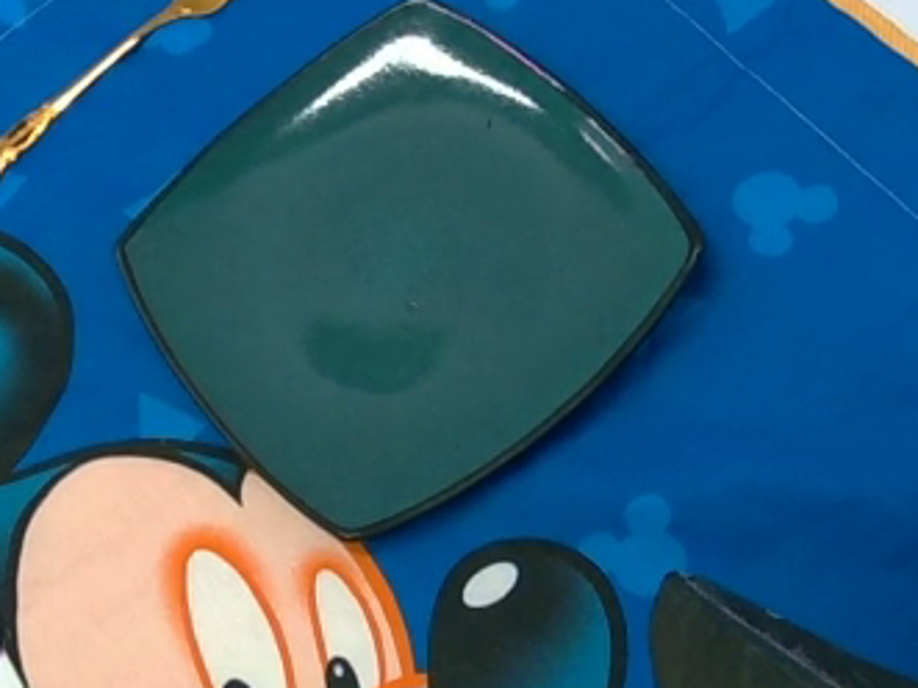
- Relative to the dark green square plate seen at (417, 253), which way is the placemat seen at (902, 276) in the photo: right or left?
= right
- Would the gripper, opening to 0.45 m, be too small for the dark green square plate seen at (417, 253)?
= No
